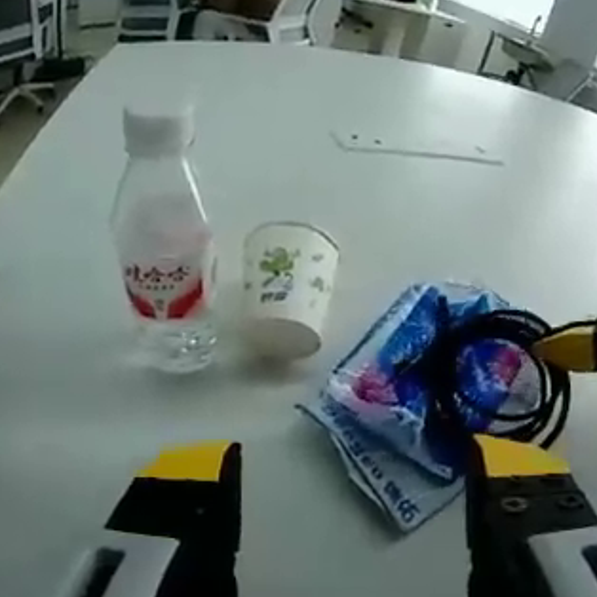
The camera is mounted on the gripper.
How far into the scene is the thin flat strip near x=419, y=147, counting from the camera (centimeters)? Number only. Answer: 57.9
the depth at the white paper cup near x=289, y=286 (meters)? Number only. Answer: 0.248
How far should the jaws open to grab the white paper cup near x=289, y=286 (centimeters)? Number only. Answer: 5.9
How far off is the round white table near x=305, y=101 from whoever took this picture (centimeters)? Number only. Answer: 62.7
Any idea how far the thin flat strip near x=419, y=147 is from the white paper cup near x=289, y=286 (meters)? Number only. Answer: 0.407
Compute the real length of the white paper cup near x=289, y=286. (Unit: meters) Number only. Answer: 0.096
